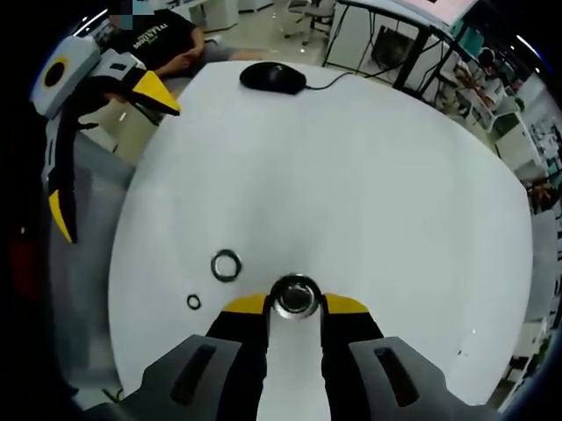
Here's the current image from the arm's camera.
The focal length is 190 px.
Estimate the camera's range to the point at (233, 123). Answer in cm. 22.8 cm
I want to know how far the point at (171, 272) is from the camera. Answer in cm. 17.7 cm
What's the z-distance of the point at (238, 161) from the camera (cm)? 21.2 cm
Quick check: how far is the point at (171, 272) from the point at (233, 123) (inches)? 8.2 in
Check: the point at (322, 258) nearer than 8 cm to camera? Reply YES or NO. NO
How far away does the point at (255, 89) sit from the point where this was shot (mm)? 247 mm
